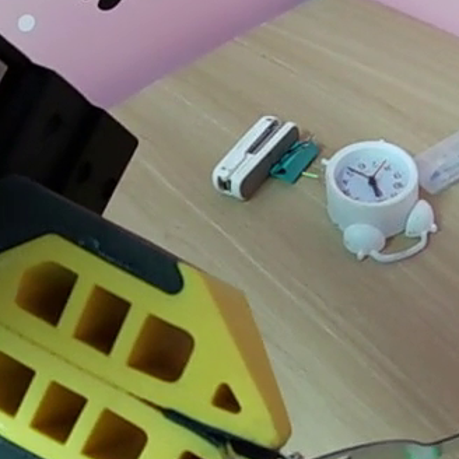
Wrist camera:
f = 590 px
Prompt: If a cloth were dragged sideways across the view toward the left, which would be the final one it met, the round white clock or the small white-and-green block at (258, 157)? Format: JSON
Response: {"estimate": "the small white-and-green block"}

Prompt: Suppose a caption reads 'the round white clock appears on the right side of the small white-and-green block at (258, 157)'. Is the caption in error? Format: JSON
Response: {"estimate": "no"}

